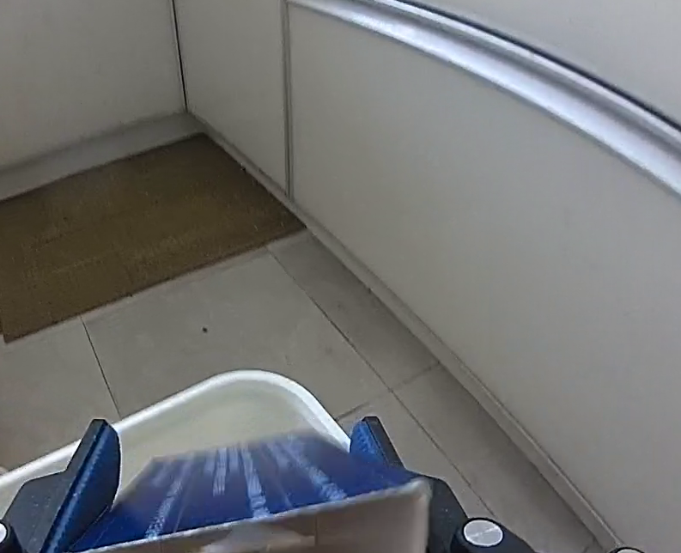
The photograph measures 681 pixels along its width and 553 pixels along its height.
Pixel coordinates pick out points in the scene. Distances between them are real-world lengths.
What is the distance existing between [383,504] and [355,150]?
1.694 ft

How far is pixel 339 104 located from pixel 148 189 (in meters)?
0.475

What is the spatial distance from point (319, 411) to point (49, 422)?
422mm

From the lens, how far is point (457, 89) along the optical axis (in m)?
0.405

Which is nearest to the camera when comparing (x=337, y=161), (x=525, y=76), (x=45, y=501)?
(x=45, y=501)

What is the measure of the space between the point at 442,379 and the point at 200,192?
1.707 ft

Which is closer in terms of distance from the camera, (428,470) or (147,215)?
(428,470)

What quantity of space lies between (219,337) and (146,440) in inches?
15.42

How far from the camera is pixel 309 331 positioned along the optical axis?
672mm

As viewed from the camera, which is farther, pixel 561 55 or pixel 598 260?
pixel 598 260

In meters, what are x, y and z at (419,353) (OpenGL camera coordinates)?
(0.100, -0.094, -0.656)

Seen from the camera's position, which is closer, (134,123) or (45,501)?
(45,501)

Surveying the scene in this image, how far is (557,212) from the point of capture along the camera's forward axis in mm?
368

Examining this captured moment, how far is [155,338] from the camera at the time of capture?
64.2 centimetres

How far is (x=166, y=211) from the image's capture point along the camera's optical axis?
2.760ft

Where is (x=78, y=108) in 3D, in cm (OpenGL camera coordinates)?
(-45.2, 30.8, -82.6)

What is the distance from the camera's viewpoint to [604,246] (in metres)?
0.341

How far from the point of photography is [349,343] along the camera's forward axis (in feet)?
2.178

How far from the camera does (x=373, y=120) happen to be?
516 mm

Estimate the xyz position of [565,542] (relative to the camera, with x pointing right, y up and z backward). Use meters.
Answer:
(0.252, -0.271, -0.476)

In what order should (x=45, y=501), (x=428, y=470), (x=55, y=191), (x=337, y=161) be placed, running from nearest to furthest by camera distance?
1. (x=45, y=501)
2. (x=428, y=470)
3. (x=337, y=161)
4. (x=55, y=191)

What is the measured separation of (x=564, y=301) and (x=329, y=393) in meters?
0.308

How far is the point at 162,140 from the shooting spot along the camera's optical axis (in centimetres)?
98.5
